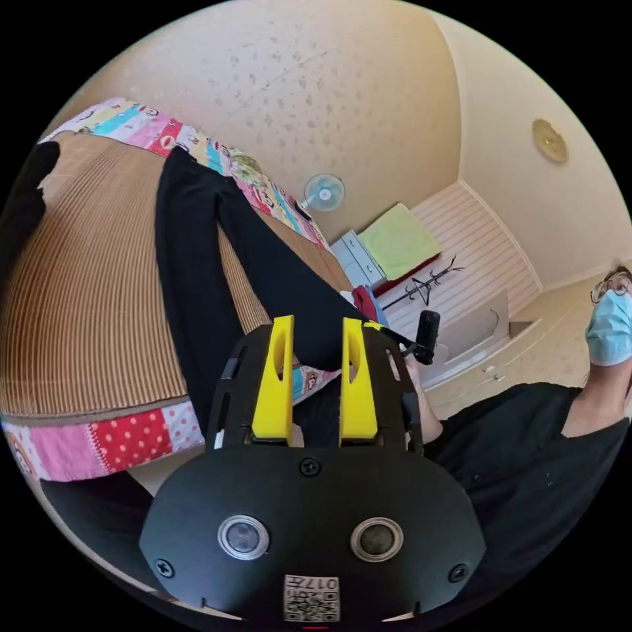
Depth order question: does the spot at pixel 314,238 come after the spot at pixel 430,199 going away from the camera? No
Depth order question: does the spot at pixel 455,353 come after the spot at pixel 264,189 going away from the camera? Yes
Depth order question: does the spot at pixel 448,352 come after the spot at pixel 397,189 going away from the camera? Yes
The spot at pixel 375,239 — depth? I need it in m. Depth: 2.61 m.
